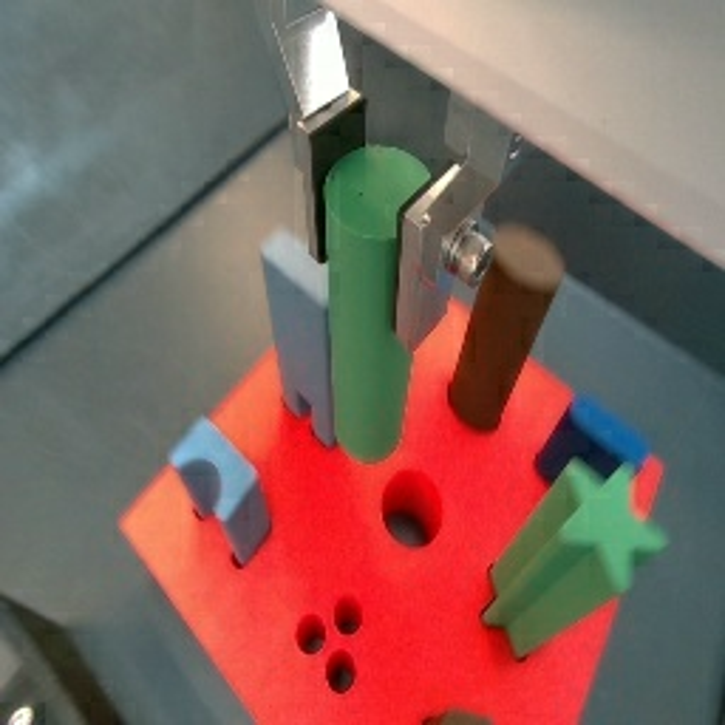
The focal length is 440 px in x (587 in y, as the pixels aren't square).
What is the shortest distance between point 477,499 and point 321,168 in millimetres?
180

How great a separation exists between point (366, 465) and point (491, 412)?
0.078 metres

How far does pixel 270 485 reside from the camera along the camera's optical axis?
0.259m

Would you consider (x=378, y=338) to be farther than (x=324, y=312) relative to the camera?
No

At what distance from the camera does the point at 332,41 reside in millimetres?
130

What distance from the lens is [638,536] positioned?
14.7cm

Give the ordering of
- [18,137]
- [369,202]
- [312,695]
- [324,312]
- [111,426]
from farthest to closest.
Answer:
[18,137], [111,426], [312,695], [324,312], [369,202]

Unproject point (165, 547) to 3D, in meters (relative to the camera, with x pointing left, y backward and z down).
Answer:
(0.104, -0.242, 0.077)

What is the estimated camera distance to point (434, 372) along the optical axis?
29.6 cm

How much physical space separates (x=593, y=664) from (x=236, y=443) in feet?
0.702

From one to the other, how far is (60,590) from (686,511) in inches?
16.71

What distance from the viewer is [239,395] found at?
285 millimetres

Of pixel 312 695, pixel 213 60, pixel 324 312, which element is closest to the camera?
pixel 324 312

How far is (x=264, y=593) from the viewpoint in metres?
0.233

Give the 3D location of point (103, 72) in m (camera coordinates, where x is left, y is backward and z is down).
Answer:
(0.225, -0.392, -0.195)

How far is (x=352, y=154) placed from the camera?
5.63 inches

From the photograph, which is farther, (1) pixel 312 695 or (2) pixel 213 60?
(2) pixel 213 60

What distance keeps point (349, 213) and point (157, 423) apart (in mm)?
258

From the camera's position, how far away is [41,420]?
1.080 feet

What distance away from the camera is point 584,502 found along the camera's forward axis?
152 mm

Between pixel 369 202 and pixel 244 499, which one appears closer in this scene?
pixel 369 202

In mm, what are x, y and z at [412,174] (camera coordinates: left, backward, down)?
(-18, -139, -44)

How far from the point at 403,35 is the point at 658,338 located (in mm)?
390
